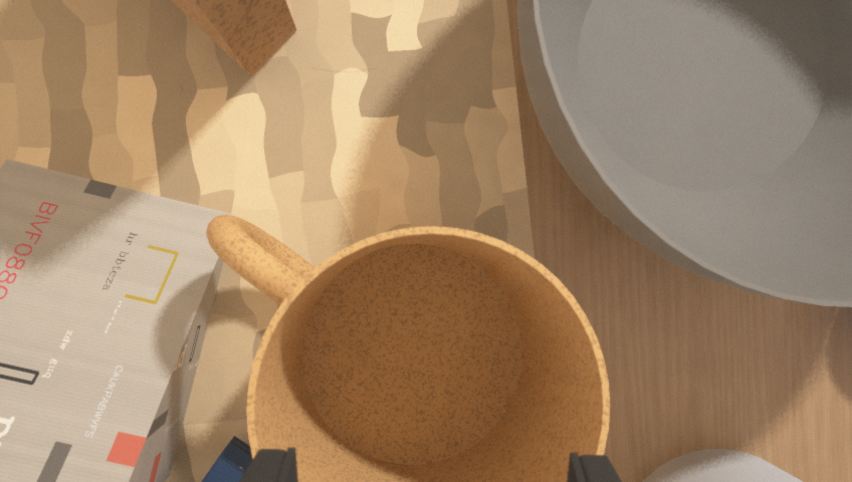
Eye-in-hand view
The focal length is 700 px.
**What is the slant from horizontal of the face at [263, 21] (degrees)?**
90°

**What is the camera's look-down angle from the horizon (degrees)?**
86°

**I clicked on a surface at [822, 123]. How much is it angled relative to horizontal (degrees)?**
46°

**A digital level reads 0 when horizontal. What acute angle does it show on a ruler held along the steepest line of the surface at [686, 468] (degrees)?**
90°

